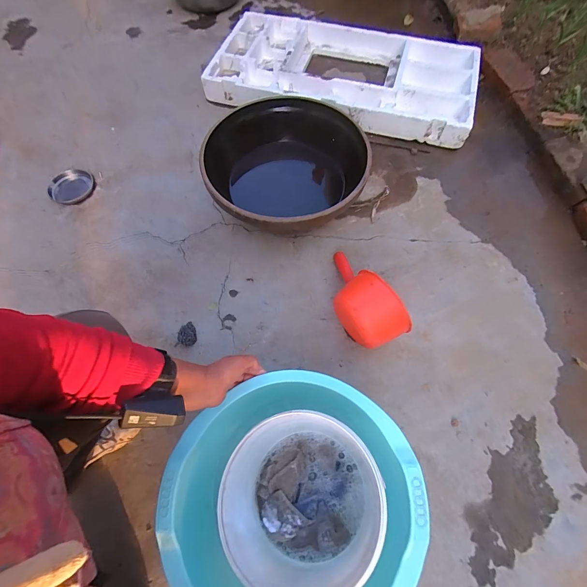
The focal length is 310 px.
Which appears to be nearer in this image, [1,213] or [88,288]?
[88,288]

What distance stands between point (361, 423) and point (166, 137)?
1282 millimetres

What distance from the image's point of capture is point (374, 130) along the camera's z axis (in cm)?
106.0

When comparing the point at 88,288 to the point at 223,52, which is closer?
the point at 88,288

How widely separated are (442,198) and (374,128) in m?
0.343

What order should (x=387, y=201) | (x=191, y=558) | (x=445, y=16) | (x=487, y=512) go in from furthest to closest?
(x=445, y=16)
(x=387, y=201)
(x=487, y=512)
(x=191, y=558)

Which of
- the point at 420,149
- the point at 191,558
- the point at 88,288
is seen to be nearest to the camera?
the point at 191,558

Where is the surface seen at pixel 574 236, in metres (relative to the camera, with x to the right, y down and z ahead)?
(0.827, -0.167, 0.906)

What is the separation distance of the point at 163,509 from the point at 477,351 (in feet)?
2.404

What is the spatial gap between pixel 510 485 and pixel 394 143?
1.013 metres

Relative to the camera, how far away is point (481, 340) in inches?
30.13

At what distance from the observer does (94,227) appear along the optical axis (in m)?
0.933

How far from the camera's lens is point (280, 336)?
778 millimetres

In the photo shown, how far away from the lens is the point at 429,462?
0.661 m

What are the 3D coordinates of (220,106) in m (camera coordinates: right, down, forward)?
(-0.278, -0.712, 1.172)

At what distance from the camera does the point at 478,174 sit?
998mm

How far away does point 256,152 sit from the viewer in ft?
3.328

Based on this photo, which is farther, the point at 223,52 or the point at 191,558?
the point at 223,52

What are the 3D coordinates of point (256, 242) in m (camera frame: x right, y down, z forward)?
(-0.108, -0.150, 0.899)

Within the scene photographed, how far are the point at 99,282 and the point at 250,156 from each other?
1.970 ft

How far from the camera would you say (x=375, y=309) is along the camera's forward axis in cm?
64.6

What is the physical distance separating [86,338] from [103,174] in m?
0.924

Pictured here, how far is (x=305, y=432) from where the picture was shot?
0.605 metres
